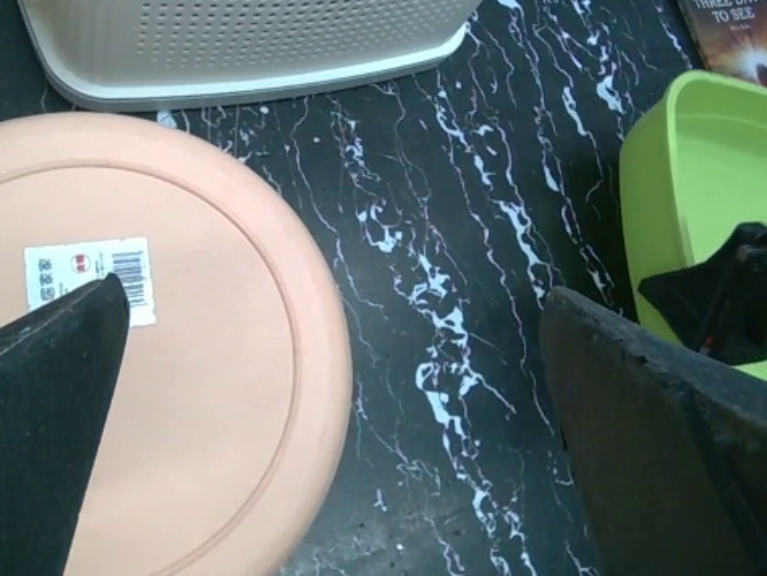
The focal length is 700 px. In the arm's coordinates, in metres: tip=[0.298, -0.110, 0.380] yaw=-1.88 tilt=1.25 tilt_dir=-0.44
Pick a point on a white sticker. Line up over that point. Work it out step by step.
White sticker: at (72, 264)
Going straight down, the gripper lands at: (214, 363)
Gap right in the image ≈ -0.054 m
Gap up in the image ≈ 0.033 m
Image right, in the arm's axes = (cos(yaw), sin(yaw)) = (cos(-1.88), sin(-1.88)) = (-0.304, -0.953)
Image up, in the arm's axes = (-sin(yaw), cos(yaw)) = (0.953, -0.304)
Move = gap right · image right + gap up · image up = -0.054 · (-0.304, -0.953) + 0.033 · (0.953, -0.304) = (0.048, 0.041) m
New position = tip + move = (0.298, -0.110) + (0.048, 0.041) = (0.346, -0.069) m
Distance to move = √(0.048² + 0.041²) = 0.063 m
Already lined up (within 0.02 m)? 0.063 ≥ 0.02, so no
